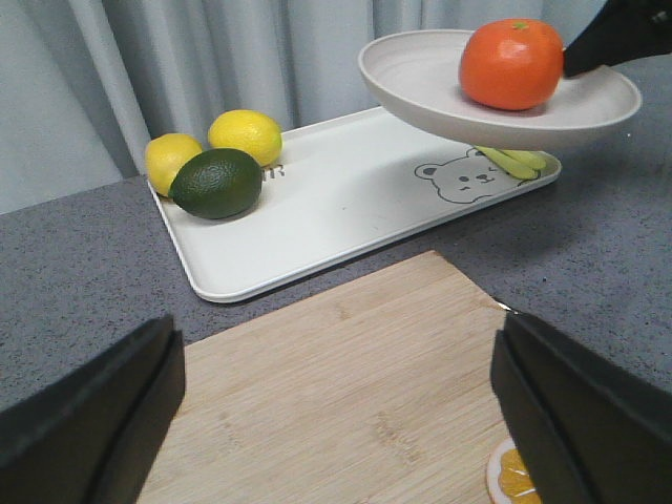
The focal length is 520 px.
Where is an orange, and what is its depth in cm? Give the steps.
Position in the image: (511, 62)
Endpoints: (460, 64), (563, 64)
Span in the image = 563 - 460 = 103 px
Actual span ≈ 6.9 cm
Depth = focal length × actual span / span in the image = 520 × 6.9 / 103 = 34.8 cm
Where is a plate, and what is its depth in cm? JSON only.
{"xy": [410, 67], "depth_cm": 45.6}
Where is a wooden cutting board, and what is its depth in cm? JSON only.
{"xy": [351, 396], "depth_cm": 30.6}
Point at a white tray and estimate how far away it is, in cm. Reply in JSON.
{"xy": [362, 181], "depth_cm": 54.8}
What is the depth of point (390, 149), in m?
0.61
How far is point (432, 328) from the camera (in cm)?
34.8
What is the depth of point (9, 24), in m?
0.48
